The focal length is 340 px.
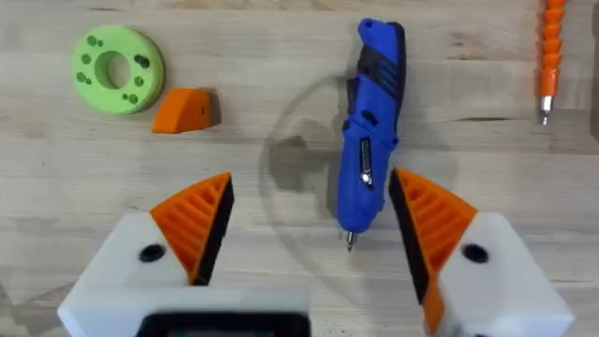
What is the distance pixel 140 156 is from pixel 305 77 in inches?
7.88

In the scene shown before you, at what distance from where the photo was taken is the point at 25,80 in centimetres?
37.1

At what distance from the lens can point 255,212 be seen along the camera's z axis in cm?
37.9

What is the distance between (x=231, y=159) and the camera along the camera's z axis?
1.220 ft

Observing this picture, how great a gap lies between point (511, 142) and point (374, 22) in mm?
188

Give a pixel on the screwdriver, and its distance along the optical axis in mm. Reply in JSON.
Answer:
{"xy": [372, 123], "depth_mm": 319}

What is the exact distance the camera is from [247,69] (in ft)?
1.17

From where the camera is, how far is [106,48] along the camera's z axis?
0.34 meters

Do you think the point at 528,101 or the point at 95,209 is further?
the point at 95,209

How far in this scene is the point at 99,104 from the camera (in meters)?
0.35

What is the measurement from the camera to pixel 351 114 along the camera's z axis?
327 mm

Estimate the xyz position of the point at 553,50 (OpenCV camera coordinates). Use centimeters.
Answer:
(23.8, -10.8, 32.6)

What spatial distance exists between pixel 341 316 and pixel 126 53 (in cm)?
36.4

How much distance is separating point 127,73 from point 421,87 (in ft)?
1.01

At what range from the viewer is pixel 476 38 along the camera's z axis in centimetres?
33.9

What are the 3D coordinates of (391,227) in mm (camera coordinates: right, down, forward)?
(96, 70, 374)

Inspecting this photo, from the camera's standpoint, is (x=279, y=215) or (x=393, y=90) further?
(x=279, y=215)

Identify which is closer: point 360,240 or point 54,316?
point 360,240
